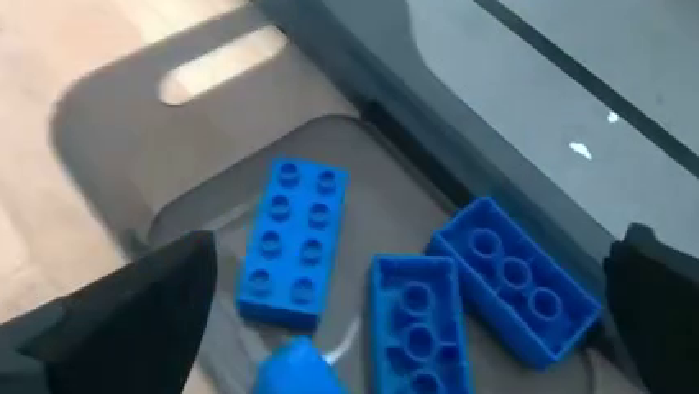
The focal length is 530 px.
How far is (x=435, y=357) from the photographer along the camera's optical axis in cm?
19.1

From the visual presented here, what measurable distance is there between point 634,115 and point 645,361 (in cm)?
154.6

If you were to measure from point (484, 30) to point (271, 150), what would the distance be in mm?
1445

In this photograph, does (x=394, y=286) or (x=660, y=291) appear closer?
(x=660, y=291)

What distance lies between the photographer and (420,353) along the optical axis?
19.5 cm

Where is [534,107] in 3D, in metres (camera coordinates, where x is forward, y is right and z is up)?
(1.408, 0.493, 0.240)

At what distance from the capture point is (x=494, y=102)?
1402 millimetres

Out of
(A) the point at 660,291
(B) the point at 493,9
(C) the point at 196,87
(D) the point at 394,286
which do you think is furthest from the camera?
(B) the point at 493,9

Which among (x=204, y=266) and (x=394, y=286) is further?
(x=394, y=286)

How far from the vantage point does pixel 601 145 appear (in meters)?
1.367

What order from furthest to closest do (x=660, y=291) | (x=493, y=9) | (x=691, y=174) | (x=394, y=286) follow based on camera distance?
(x=493, y=9) → (x=691, y=174) → (x=394, y=286) → (x=660, y=291)

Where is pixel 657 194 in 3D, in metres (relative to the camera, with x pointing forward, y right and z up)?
(1.306, 0.760, 0.007)

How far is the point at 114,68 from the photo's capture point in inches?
6.33

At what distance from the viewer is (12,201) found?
221mm

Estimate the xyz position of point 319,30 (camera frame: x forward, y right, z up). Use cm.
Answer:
(21.7, -1.3, 6.9)

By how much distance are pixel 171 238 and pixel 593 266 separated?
0.560ft

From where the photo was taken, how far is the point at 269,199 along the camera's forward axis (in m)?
0.207

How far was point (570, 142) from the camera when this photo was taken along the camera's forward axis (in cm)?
136.3

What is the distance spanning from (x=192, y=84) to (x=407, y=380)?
0.170 meters

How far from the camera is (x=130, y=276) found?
0.084 meters

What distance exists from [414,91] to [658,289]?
0.163 m

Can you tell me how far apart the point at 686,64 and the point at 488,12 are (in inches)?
24.22

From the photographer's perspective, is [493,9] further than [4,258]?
Yes
